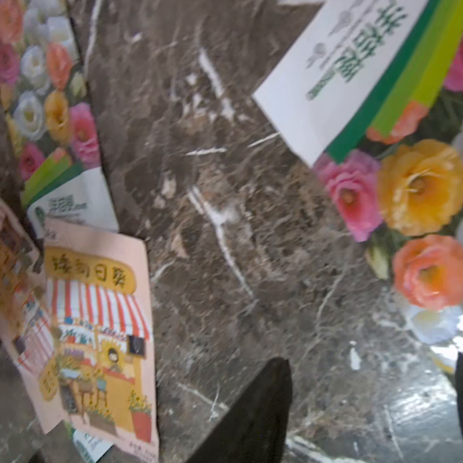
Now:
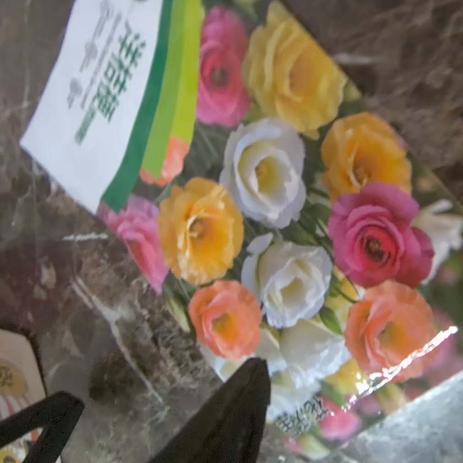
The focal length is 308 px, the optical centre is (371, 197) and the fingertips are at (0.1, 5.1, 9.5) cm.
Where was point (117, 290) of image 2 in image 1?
[227, 196]
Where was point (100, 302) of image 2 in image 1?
[210, 207]
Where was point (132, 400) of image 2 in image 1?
[225, 295]
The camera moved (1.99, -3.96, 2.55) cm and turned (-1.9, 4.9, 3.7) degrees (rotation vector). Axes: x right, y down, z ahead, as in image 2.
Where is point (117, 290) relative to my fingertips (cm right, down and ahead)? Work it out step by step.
Match in image 1: (227, 196)
Lens distortion: small
Without the rotation = (227, 196) rotated by (1.9, -4.9, -3.7) degrees = (193, 196)
Disparity in y = 196 - 290 = -94 px
Pixels from centre = 196 - 197 = -1 px
Depth = (focal length * move down - pixels from centre * move ahead) / disparity = (308 * (-3.96) - (-1) * 2.55) / (-94) = (-1219.68 - (-2.55)) / (-94) = -1217.13 / (-94) = 12.9 cm
Right of the camera: about -10.6 cm
Down from the camera: about 3.7 cm
Offset = (right, down, depth) - fingertips = (-10.6, 3.7, 12.9) - (0.1, 5.1, 9.5) = (-10.7, -1.4, 3.4) cm
Between the fingers? no
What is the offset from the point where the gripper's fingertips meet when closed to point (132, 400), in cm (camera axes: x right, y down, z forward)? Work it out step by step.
Match in image 1: (225, 295)
Lens distortion: small
Without the rotation = (225, 295) rotated by (1.9, -4.9, -3.7) degrees = (200, 298)
Disparity in y = 298 - 400 = -102 px
Pixels from centre = 298 - 197 = 101 px
Depth = (focal length * move down - pixels from centre * move ahead) / disparity = (308 * (-3.96) - 101 * 2.55) / (-102) = (-1219.68 - 257.55) / (-102) = -1477.23 / (-102) = 14.5 cm
Right of the camera: about -11.3 cm
Down from the camera: about 8.9 cm
Offset = (right, down, depth) - fingertips = (-11.3, 8.9, 14.5) - (0.1, 5.1, 9.5) = (-11.4, 3.8, 5.0) cm
Between the fingers? no
